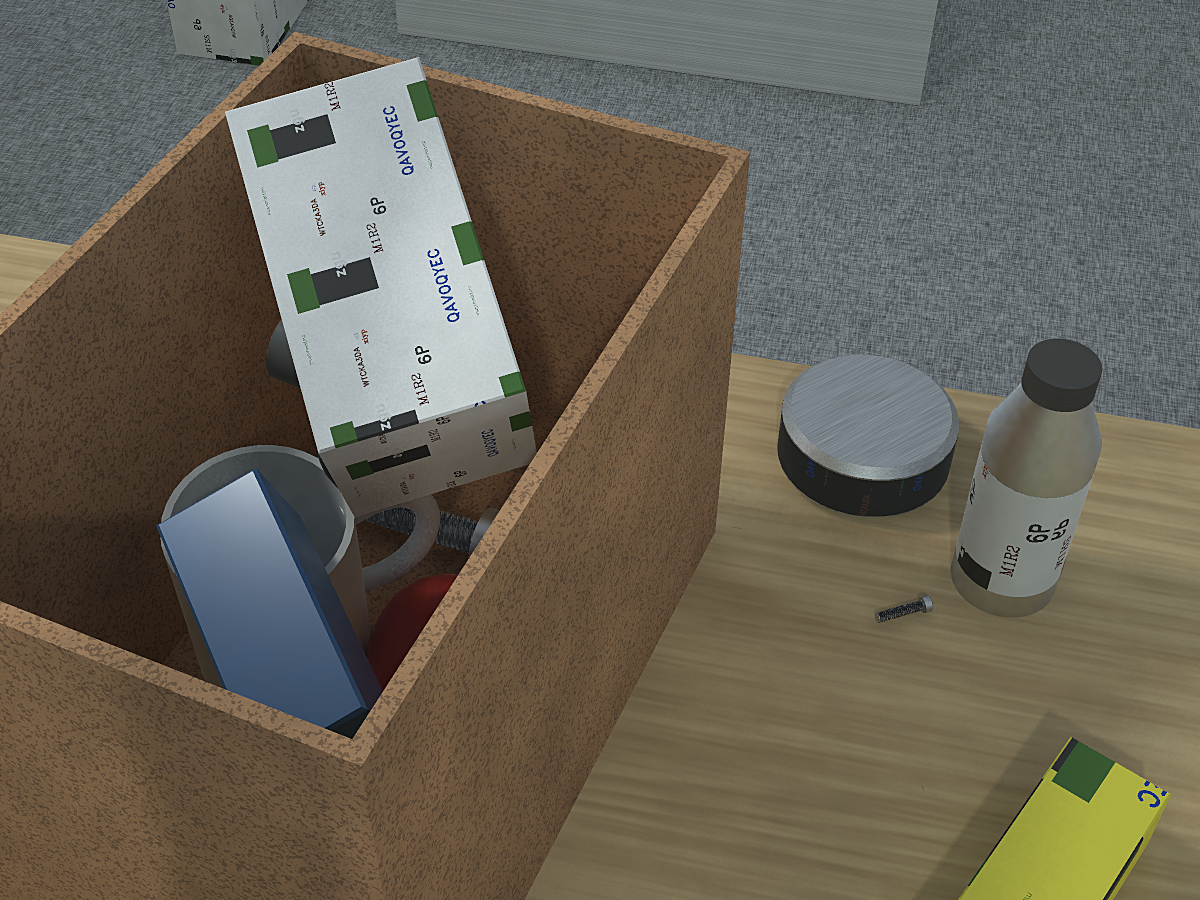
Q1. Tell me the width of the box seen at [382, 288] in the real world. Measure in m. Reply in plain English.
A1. Something like 0.068 m.

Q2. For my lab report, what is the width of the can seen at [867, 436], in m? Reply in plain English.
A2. The can seen at [867, 436]: about 0.082 m.

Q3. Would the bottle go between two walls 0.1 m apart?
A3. Yes.

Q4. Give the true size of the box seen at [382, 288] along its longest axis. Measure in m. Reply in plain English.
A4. Estimated 0.146 m.

